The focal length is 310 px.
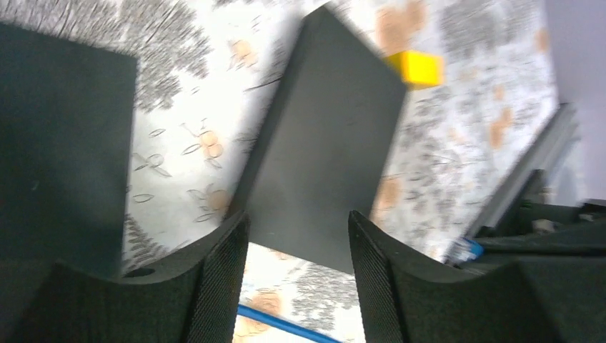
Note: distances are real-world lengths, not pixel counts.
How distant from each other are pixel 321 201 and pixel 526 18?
0.463 metres

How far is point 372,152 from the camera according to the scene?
0.224 m

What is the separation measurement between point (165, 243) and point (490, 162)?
38.5 cm

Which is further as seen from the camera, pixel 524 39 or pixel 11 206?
pixel 524 39

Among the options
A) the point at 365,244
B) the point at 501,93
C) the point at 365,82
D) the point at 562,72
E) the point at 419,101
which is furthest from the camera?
the point at 562,72

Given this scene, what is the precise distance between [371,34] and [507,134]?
27.7 cm

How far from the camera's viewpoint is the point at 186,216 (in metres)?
0.174

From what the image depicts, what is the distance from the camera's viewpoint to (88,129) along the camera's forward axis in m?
0.126

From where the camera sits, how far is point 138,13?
6.17 inches

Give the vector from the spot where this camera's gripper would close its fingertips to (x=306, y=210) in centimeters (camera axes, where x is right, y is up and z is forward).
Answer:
(0.3, -0.3, 4.1)

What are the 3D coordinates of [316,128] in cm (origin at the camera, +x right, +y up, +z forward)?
(0.8, 2.9, 19.3)

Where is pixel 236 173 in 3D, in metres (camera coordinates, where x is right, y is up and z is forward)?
(-0.042, 0.001, 0.191)

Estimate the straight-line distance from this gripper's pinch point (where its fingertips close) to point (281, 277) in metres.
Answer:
0.083

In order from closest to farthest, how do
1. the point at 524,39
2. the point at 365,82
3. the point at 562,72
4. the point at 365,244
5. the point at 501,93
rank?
the point at 365,244
the point at 365,82
the point at 501,93
the point at 524,39
the point at 562,72

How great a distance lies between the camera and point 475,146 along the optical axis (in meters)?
0.363

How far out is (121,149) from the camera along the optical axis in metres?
0.133

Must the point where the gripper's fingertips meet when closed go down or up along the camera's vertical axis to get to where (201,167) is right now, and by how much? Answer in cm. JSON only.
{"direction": "up", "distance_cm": 2.3}

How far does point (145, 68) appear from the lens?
0.159 meters

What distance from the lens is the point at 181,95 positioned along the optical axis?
0.170 meters

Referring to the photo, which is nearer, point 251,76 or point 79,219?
point 79,219

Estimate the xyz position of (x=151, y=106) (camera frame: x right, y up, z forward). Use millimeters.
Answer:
(-81, 36, 162)

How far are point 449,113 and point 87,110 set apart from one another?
320 millimetres

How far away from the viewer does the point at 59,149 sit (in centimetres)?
12.0

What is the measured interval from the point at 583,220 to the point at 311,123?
0.374 metres

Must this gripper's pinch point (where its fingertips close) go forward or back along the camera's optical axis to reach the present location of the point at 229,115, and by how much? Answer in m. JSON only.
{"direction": "forward", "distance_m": 0.038}

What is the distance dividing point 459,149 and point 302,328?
255 mm

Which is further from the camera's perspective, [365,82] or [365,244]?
[365,82]
